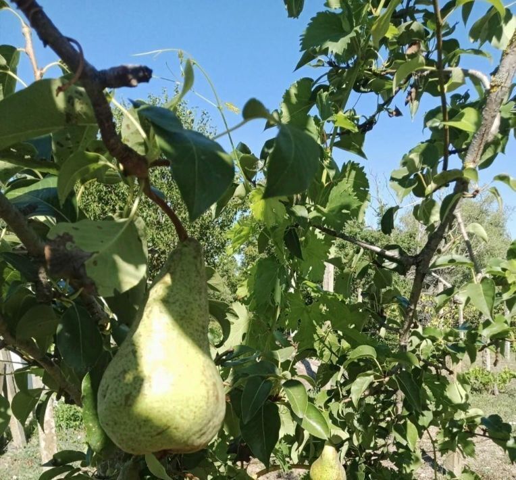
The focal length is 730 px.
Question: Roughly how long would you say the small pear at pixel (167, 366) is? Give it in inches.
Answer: 5.3 in

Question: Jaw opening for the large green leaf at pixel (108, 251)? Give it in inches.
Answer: 1.6 in

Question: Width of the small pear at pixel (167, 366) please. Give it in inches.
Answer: 2.7 in

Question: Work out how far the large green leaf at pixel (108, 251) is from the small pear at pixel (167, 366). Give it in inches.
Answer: 3.3 in

